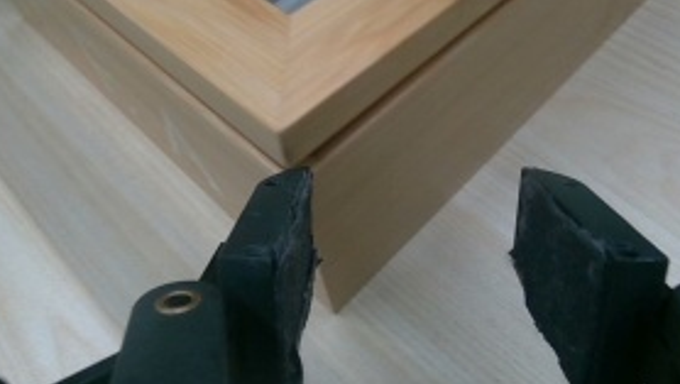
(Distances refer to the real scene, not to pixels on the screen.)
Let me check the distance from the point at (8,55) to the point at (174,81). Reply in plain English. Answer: The distance from the point at (8,55) to the point at (174,81) is 18.2 centimetres.
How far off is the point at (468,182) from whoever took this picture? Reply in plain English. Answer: The point at (468,182) lies at roughly 19.4 centimetres from the camera.
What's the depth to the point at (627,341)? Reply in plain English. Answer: Looking through the camera, the point at (627,341) is about 7.0 centimetres away.
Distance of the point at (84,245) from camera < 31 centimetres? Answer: yes
